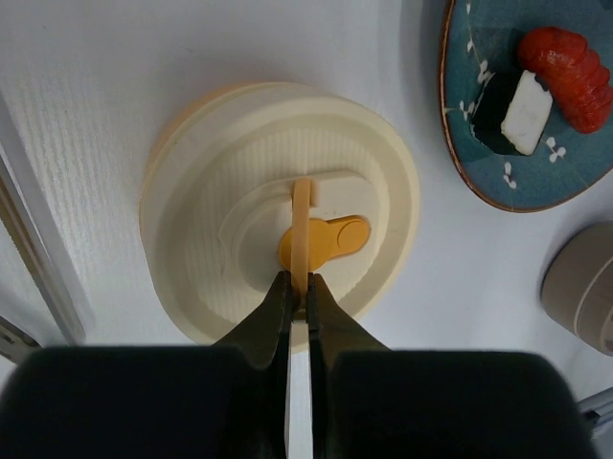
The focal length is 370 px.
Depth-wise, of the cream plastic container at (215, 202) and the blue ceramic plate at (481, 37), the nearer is the cream plastic container.
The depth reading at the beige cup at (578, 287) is 32.4 cm.
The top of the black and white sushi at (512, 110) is 3.8 cm above the table.
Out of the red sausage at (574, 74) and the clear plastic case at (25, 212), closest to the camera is the clear plastic case.
